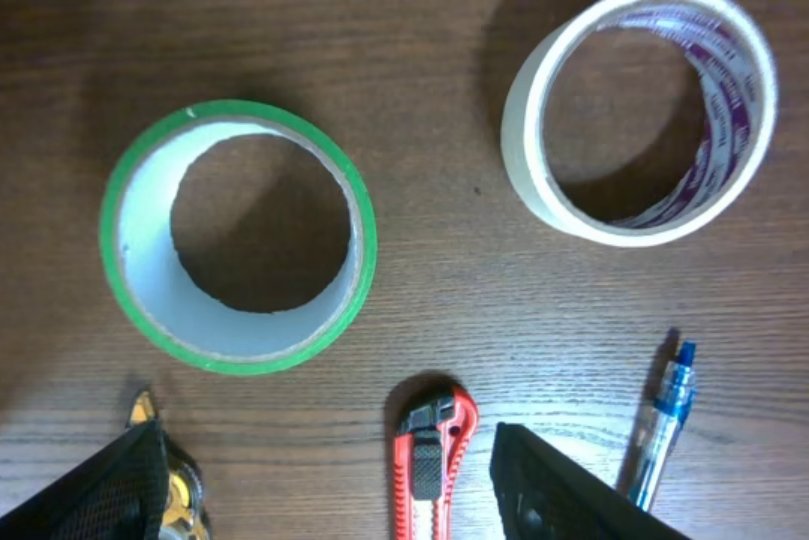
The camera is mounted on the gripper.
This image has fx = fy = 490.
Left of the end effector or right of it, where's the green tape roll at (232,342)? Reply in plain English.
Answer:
Left for the green tape roll at (232,342).
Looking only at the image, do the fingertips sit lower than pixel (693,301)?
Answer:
Yes.
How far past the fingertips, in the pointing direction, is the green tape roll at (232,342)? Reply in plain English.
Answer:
Approx. 7.7 centimetres.
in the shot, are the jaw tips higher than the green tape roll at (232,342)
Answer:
No.
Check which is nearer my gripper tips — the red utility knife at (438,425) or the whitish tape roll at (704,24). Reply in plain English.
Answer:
The red utility knife — that one's closer.
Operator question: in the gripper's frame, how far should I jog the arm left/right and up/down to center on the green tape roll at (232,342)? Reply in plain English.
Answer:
The in-plane displacement from the gripper axis to the green tape roll at (232,342) amounts to 3.7 centimetres left and 2.6 centimetres down.
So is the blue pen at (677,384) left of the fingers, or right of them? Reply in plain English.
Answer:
Right.
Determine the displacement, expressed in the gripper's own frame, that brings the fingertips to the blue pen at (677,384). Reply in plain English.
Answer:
Using the gripper's own axes, the move from the fingertips to the blue pen at (677,384) is 15.1 centimetres right, 6.3 centimetres down and 10.1 centimetres forward.
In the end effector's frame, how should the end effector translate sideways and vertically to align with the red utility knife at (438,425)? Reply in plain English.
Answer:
The gripper should go 4.6 centimetres right and 8.1 centimetres down.
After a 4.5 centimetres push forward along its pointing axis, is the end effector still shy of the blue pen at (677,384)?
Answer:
Yes
